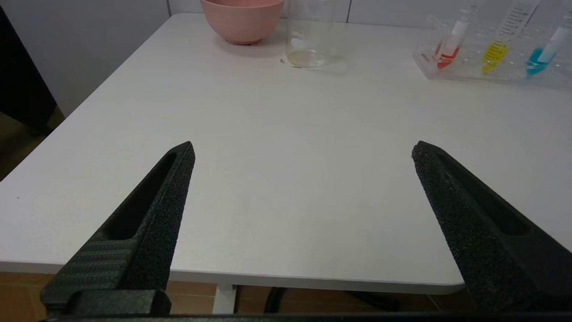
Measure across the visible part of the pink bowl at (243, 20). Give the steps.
Actual size ≈ 12.0 cm
Opposite edges: (208, 22), (278, 22)
Size in the image = 278 - 208 = 70 px
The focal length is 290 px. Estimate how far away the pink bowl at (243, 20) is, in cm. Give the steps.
Depth = focal length * actual size / size in the image = 290 * 12.0 / 70 = 49.7 cm
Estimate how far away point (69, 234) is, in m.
0.238
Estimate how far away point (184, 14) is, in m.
0.620
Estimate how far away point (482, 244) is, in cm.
7.7
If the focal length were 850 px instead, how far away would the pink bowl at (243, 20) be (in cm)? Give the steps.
Depth = focal length * actual size / size in the image = 850 * 12.0 / 70 = 145.7 cm
